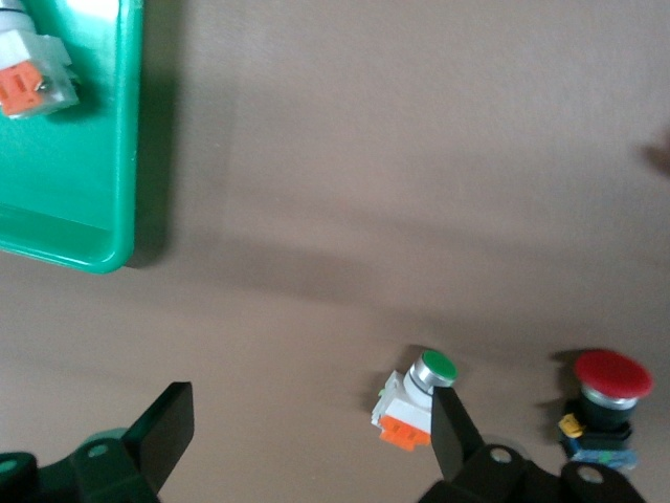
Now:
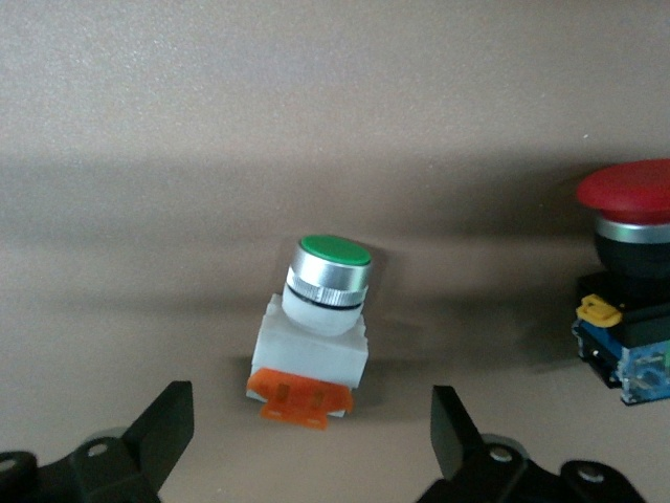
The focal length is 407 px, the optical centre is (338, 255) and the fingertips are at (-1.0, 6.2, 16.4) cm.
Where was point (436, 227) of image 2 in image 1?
[498, 359]
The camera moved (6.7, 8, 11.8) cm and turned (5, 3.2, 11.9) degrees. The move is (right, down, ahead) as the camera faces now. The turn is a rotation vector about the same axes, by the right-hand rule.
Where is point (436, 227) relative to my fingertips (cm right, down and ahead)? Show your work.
Same point in image 1: (498, 359)
Lens distortion: small
Corrected for the turn = (498, 359) rotated by (-5, -3.2, -11.9) degrees = (497, 361)
Shift in y = 361 - 227 = 134 px
Pixels from centre = 361 - 255 = 106 px
Depth = (focal length × move down - pixels from centre × move ahead) / shift = (407 × 8 - 106 × 11.8) / 134 = (3256 - 1250.8) / 134 = 2005.2 / 134 = 15.0 cm
Right of the camera = (x - centre x) × depth / focal length = (436 - 338) × 15.0 / 407 = 3.6 cm
Down from the camera = (y - centre y) × depth / focal length = (227 - 255) × 15.0 / 407 = -1.0 cm
Offset = (right, down, depth) - fingertips = (3.6, -1.0, 15.0) - (-1.0, 6.2, 16.4) = (4.6, -7.2, -1.4) cm
Between the fingers? no
